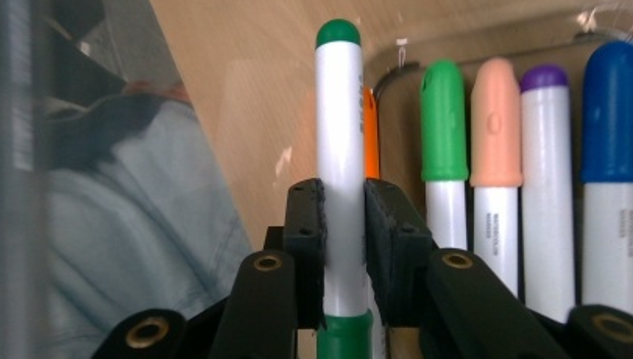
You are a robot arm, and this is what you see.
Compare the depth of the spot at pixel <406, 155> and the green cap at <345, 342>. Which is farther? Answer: the spot at pixel <406, 155>
